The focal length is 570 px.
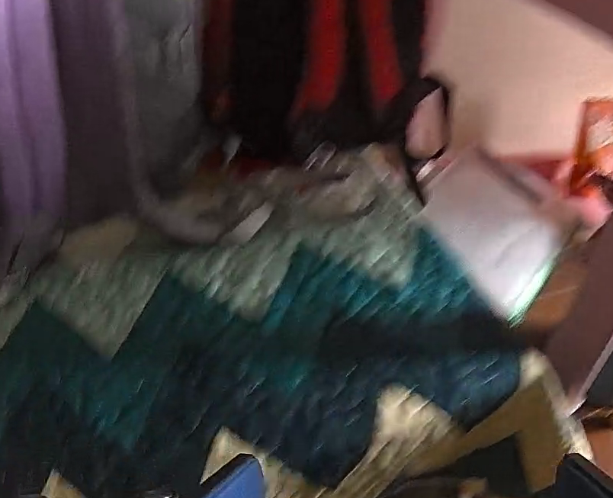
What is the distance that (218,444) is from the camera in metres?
0.426

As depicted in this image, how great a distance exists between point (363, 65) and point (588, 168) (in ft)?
1.615

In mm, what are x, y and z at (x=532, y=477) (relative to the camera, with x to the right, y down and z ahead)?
(245, 251, 560)

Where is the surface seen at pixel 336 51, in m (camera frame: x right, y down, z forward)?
(0.028, -0.229, 0.638)

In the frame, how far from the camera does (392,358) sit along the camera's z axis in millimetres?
496

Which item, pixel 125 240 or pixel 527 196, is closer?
pixel 125 240

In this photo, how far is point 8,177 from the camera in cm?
42.3

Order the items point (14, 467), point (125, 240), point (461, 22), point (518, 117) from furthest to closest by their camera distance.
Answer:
point (518, 117) > point (461, 22) > point (125, 240) > point (14, 467)

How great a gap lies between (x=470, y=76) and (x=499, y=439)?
0.570 meters

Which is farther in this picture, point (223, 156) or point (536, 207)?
point (536, 207)

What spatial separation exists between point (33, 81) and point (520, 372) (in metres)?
0.490

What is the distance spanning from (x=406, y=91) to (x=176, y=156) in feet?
0.960

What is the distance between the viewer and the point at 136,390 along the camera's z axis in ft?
1.521

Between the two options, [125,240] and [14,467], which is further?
[125,240]

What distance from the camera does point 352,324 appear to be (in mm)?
527

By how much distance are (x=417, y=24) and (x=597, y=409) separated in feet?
2.275

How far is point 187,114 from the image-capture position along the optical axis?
58.3 centimetres

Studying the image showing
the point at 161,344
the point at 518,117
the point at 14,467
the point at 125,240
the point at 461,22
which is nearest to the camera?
the point at 14,467

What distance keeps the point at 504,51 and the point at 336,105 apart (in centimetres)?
35.5

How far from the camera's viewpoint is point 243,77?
633 millimetres

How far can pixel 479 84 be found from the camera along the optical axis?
2.855 ft

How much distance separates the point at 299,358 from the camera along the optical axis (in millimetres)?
496

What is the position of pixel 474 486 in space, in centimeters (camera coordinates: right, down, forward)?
(18.8, 27.2, 59.8)
